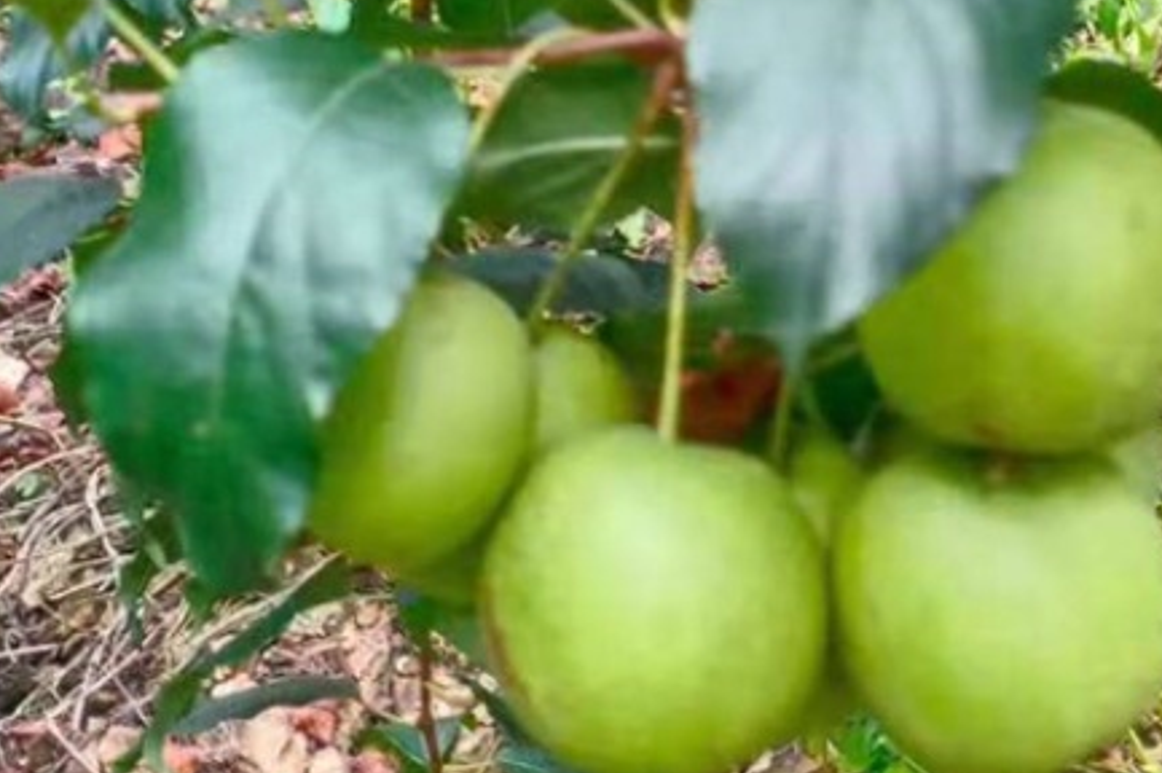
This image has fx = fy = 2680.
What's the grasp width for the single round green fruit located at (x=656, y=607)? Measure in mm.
48 mm
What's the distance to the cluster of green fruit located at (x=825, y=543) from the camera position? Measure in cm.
37.2 cm
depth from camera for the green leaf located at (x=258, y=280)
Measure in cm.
33.6 cm
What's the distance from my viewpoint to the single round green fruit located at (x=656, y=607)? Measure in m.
0.344 m
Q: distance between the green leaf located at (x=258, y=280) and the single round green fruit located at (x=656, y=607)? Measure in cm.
6.6 cm
